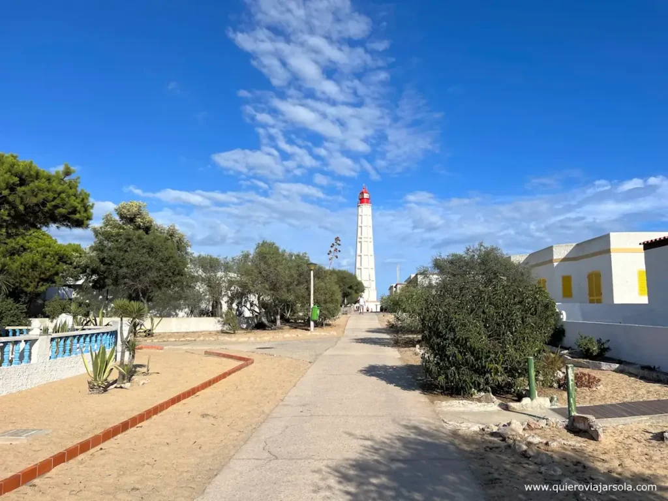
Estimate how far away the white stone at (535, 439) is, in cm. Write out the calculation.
Endpoints: (524, 437), (544, 441)
Actual span ≈ 26.4 cm
Span in pixels = √((544 − 524)² + (441 − 437)²) = 20 px
Focal length ≈ 480 px
Distance from the camera = focal length × actual span ÷ span in pixels = 480 × 26.4 ÷ 20 = 633.6 cm
